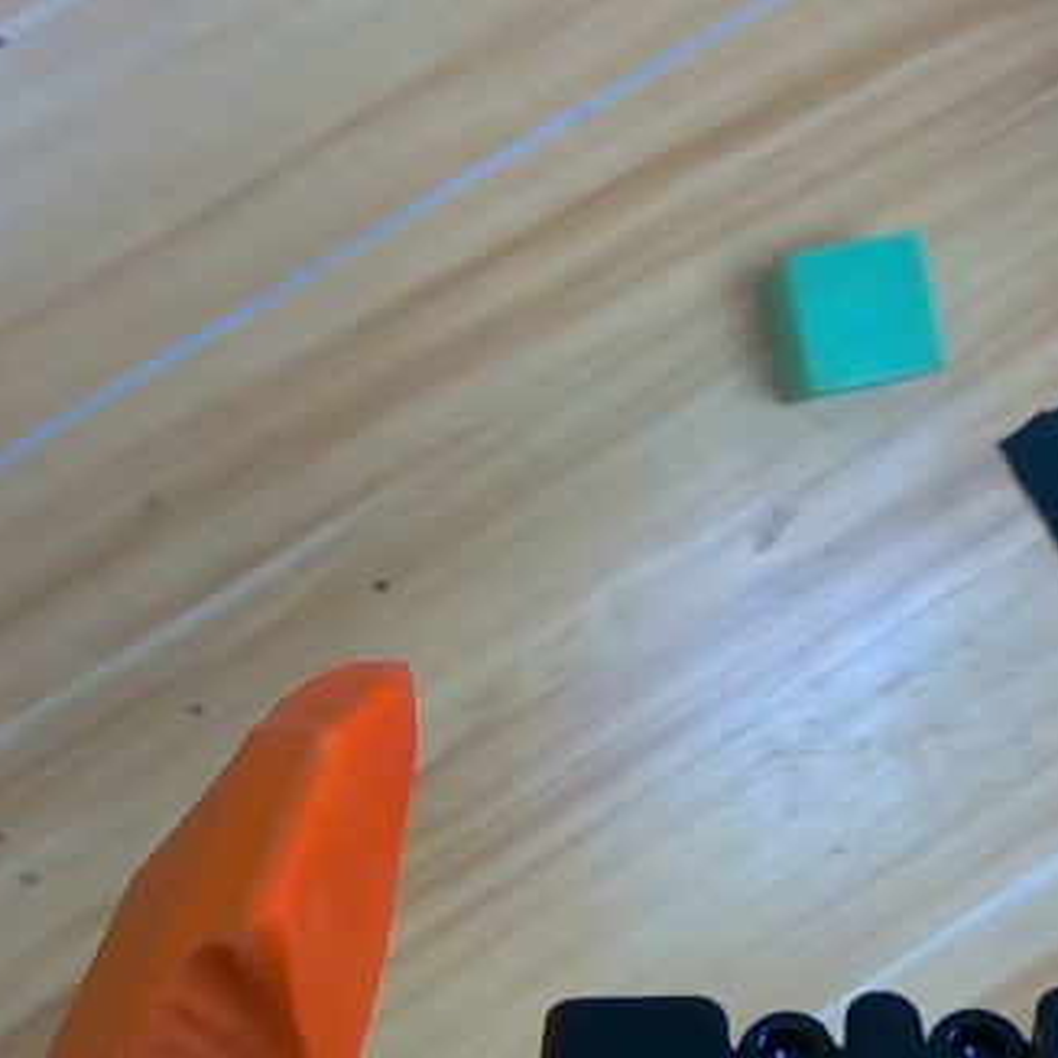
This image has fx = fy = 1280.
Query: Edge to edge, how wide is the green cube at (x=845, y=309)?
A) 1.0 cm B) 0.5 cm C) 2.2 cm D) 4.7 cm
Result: D
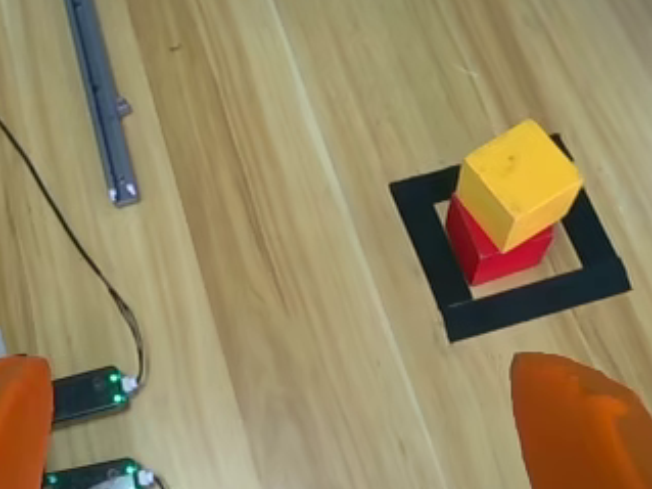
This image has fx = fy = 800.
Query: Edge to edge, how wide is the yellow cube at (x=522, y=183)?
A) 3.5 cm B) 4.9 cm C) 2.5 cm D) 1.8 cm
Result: B
